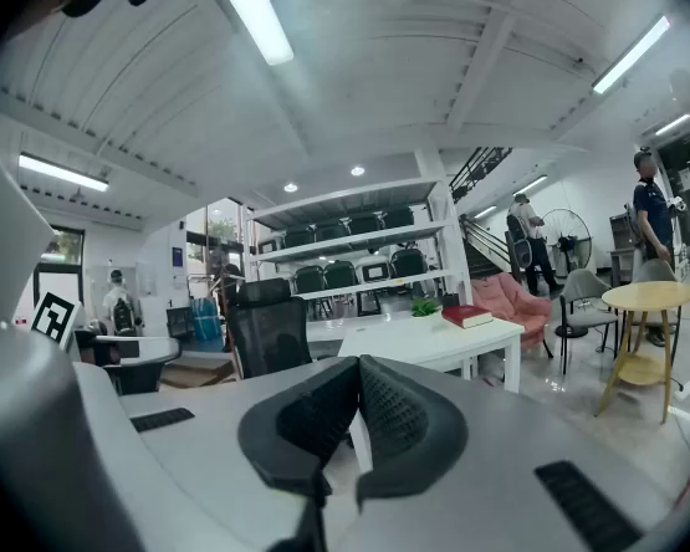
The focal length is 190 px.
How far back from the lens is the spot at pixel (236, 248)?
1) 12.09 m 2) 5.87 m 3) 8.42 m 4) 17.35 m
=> 2)
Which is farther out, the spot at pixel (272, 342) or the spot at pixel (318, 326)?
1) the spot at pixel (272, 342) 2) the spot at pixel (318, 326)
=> 2)
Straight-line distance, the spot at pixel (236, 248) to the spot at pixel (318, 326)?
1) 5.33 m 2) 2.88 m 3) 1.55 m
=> 1)
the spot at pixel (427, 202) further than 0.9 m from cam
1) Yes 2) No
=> 1)
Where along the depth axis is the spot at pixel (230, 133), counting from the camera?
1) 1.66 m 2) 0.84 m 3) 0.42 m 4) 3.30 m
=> 1)
